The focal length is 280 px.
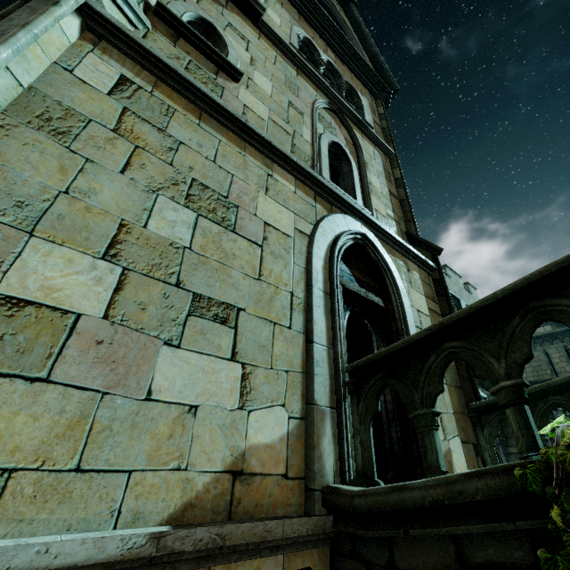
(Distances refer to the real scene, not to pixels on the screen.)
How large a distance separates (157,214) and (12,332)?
1.44m

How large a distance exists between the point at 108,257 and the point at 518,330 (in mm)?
3217

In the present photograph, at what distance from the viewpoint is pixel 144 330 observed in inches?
87.9

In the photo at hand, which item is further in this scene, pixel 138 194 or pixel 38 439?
pixel 138 194

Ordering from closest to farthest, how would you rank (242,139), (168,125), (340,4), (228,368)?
(228,368) < (168,125) < (242,139) < (340,4)

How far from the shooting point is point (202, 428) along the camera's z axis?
2221 millimetres

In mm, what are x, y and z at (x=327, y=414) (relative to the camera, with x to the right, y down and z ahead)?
(444, 1359, 2988)

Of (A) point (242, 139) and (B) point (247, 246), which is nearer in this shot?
(B) point (247, 246)

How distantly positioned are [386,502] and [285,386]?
1.22 m

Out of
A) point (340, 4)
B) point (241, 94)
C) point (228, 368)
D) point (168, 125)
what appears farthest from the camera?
point (340, 4)

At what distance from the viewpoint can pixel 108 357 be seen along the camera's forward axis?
6.59ft

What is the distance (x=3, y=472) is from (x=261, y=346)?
74.7 inches

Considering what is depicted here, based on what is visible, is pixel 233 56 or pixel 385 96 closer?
pixel 233 56

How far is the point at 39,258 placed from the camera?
1980 mm

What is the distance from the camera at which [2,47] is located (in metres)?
2.16

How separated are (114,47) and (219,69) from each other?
206 cm

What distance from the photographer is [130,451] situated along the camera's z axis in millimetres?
1883

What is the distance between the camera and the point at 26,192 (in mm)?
2086

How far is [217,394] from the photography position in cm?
240

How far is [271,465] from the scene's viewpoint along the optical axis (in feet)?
8.06

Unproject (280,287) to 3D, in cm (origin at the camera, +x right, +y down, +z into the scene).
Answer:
(-6, 3, 338)

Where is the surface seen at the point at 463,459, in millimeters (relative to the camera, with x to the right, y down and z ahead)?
(2812, 2742, 4488)

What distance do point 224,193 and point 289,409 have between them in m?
2.51
